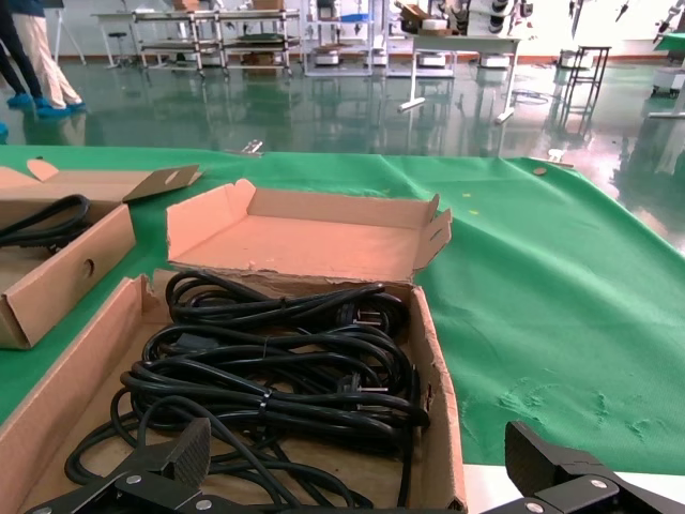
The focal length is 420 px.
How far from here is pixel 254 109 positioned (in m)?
3.727

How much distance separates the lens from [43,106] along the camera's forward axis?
3.726 meters

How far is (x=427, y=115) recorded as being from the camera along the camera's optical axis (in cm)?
350.5

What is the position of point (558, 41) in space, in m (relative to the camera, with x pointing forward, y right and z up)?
(4.381, 2.254, 2.304)

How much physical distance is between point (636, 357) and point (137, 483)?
0.362 meters

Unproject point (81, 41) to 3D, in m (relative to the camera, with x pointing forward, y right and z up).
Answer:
(5.283, -3.351, 2.780)

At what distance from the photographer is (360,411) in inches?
9.79

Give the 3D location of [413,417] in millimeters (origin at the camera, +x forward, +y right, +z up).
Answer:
(249, 41, -94)

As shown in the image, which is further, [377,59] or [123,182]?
[377,59]

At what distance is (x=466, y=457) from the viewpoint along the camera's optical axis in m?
0.260

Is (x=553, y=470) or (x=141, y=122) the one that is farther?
(x=141, y=122)

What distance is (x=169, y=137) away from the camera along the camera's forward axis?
316.6cm

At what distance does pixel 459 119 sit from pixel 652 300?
328.2 centimetres

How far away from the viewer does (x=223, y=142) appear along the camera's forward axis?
303.3cm

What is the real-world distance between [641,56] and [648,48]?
106 millimetres

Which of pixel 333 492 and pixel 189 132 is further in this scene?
pixel 189 132

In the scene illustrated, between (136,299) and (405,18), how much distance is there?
128.77 inches

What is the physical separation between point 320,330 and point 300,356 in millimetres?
39

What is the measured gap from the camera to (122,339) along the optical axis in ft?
1.087

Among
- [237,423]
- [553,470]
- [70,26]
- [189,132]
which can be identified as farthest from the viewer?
[70,26]

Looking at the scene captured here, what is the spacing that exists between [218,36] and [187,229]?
5206 millimetres

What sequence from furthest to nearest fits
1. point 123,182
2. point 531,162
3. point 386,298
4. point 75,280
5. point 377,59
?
1. point 377,59
2. point 531,162
3. point 123,182
4. point 75,280
5. point 386,298

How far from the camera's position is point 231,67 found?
4.974m
